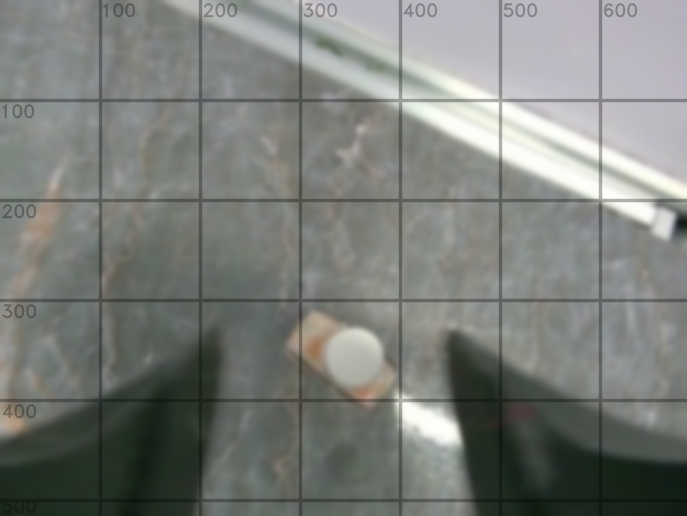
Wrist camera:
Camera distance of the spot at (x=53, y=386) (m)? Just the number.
0.183
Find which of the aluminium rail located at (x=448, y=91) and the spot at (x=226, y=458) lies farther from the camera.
aluminium rail located at (x=448, y=91)
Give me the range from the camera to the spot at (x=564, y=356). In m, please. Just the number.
0.204
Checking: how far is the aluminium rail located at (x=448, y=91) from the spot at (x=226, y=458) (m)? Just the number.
0.178
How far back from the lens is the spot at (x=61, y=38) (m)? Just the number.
0.213
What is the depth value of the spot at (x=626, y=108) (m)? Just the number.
0.219
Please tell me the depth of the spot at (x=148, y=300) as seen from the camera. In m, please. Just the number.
0.193
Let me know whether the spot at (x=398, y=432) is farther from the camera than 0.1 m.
yes
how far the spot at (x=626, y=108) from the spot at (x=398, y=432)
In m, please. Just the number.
0.168
